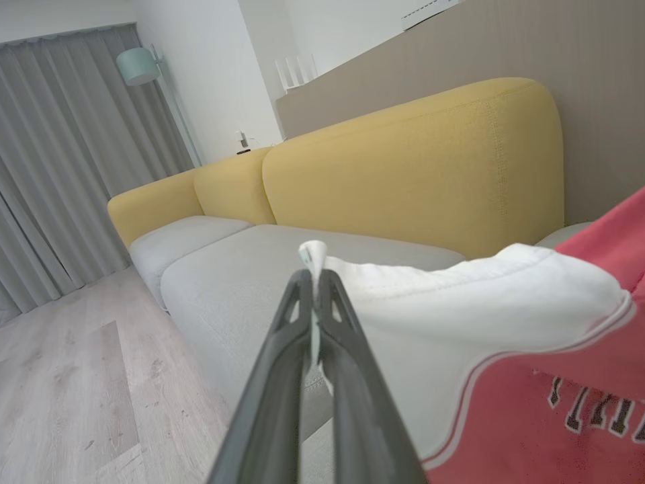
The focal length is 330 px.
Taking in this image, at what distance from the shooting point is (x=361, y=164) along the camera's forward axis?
3.189 ft

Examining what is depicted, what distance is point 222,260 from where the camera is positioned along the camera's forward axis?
111.6cm

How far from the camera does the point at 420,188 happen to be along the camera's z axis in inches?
32.86

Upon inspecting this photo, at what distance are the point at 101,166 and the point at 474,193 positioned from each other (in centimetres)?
319.9

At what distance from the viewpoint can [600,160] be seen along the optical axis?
2.546 feet

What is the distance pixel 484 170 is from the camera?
0.696 meters

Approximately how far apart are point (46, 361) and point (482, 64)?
7.524 ft

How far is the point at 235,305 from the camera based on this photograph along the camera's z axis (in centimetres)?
77.5

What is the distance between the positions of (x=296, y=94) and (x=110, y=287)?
2.181m

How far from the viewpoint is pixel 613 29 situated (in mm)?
674

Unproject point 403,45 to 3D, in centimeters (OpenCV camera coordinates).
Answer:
(25.7, -62.6, 106.1)

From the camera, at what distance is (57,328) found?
6.687 ft

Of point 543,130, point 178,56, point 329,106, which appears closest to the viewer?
point 543,130

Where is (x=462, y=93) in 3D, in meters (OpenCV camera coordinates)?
(0.313, -0.332, 0.745)

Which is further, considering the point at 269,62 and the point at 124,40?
the point at 124,40

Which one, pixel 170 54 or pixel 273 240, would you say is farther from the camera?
pixel 170 54

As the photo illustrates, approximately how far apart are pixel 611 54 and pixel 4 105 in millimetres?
3623

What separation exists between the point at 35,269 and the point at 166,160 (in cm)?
147.2

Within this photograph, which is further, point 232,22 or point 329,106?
point 232,22

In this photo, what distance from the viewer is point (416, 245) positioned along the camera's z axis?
844mm

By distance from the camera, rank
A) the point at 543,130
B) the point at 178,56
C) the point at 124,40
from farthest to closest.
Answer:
the point at 124,40 > the point at 178,56 > the point at 543,130

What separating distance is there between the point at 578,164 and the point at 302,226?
92.7 cm

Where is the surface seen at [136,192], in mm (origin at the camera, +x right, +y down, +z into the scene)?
(-1353, -361, 2353)
